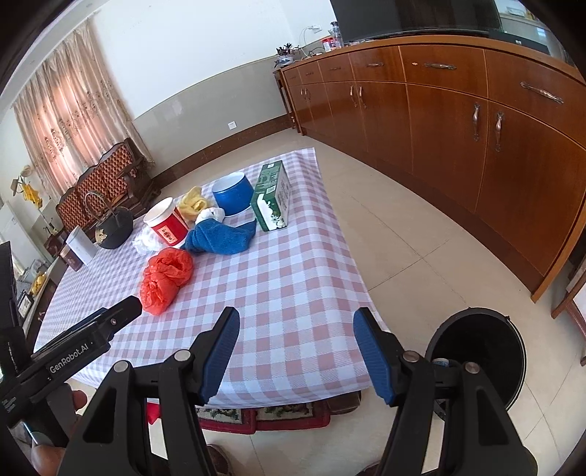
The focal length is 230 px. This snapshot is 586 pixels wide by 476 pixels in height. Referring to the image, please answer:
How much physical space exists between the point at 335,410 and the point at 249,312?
13.06 inches

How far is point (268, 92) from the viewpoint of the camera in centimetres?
213.4

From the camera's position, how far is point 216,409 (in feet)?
1.523

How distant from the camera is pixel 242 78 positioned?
1.931 meters

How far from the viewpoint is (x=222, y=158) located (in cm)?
238.0

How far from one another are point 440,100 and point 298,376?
89.9 centimetres

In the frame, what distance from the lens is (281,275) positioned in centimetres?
26.3

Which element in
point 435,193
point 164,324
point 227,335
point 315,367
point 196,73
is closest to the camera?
point 227,335

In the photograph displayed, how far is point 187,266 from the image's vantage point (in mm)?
302

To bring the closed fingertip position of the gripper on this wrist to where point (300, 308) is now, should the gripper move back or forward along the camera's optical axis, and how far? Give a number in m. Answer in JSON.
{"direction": "forward", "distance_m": 0.094}

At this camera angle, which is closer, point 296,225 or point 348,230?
point 296,225

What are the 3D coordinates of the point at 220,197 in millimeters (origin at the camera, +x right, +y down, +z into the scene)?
(-133, -97, 377)

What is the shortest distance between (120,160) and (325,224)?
2.748 m

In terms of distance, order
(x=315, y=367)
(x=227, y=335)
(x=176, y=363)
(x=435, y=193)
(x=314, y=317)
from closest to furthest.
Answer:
(x=176, y=363), (x=227, y=335), (x=315, y=367), (x=314, y=317), (x=435, y=193)

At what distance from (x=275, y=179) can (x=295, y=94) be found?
192.1 cm

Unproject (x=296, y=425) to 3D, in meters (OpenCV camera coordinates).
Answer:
(0.004, 0.401, 0.407)

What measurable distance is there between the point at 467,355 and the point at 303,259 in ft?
1.707

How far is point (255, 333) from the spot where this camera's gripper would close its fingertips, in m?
0.108

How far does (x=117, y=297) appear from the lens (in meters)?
0.347

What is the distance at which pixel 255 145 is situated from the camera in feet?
7.636

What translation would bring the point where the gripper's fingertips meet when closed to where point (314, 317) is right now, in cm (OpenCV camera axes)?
(1.7, 2.6, 8.2)

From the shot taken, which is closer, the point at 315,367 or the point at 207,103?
the point at 315,367

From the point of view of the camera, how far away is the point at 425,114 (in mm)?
647

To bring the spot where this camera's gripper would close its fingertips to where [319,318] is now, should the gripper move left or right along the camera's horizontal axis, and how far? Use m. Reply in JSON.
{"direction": "right", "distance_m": 0.022}

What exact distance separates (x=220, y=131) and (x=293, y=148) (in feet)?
3.465

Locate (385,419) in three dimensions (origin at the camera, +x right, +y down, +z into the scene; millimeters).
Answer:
(233, 434, 427)
